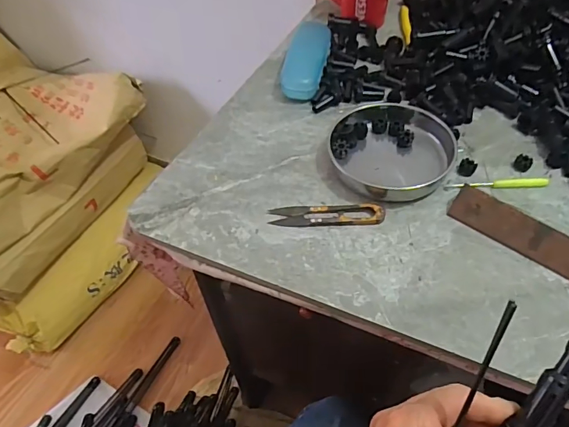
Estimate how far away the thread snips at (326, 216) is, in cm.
44.9
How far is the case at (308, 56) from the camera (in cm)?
59.4
